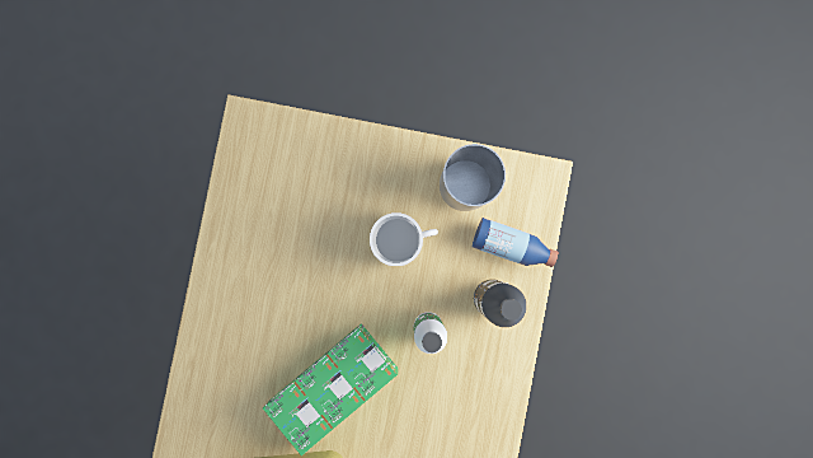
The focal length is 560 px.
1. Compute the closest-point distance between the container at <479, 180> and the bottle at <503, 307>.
13 cm
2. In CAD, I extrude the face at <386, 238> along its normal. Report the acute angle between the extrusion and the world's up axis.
0 deg
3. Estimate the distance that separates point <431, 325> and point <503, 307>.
12 cm
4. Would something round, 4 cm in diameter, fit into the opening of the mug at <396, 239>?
yes
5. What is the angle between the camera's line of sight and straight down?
2 deg
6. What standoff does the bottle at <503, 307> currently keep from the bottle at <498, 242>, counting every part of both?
4 cm
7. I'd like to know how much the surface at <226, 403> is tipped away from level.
0 deg
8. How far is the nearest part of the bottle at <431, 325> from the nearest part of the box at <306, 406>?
6 cm
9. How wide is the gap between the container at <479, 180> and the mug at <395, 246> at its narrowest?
5 cm
